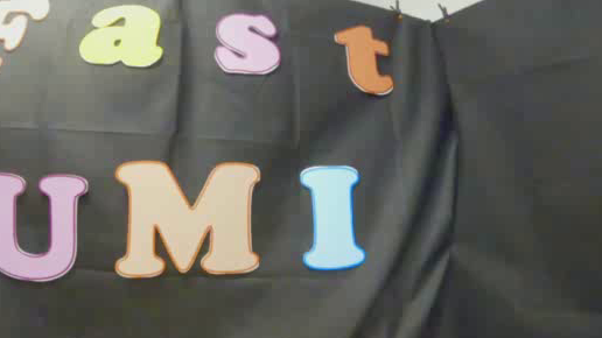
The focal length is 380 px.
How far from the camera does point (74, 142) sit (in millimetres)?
818

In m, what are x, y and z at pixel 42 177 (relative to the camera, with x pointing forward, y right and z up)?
(0.766, -0.612, -0.014)

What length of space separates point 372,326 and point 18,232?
98.8 cm

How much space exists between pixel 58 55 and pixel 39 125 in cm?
24.7

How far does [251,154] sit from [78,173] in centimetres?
44.2

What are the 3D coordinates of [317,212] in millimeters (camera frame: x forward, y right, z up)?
(1007, 47, -130)

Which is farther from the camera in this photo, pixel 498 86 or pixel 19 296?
pixel 498 86

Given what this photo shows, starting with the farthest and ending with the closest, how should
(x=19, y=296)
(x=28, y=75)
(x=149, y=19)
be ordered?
(x=149, y=19)
(x=28, y=75)
(x=19, y=296)

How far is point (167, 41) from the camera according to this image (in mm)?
985

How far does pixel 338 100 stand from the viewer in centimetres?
113.8

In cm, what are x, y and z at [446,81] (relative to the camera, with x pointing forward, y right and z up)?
(128.9, 54.6, 36.2)

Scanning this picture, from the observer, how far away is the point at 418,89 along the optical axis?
127.1 centimetres

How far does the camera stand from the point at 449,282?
110.0 centimetres

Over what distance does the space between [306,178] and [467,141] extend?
1.922 ft

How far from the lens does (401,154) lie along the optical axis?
1.172m

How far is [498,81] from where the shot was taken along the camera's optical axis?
1.085 meters

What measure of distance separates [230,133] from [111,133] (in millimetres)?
307

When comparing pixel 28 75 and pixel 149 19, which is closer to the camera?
pixel 28 75

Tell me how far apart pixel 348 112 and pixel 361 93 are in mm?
94

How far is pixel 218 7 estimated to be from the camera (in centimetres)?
107.1

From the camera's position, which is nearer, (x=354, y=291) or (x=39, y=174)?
(x=39, y=174)

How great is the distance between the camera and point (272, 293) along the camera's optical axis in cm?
91.1

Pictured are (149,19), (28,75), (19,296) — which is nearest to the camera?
(19,296)
